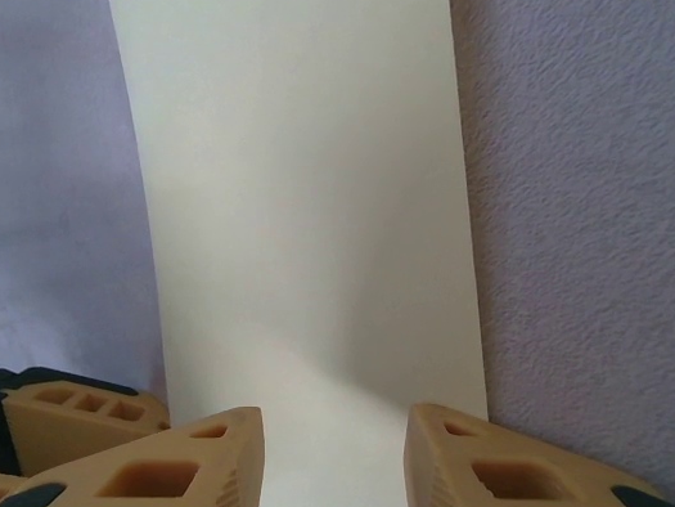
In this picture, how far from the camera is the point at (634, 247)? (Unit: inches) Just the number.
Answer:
2.5
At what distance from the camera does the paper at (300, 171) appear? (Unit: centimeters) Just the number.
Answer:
10.0
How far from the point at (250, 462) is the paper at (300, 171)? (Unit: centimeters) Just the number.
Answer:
5.3
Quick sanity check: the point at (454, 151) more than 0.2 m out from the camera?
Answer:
nope
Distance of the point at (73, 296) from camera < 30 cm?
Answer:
yep
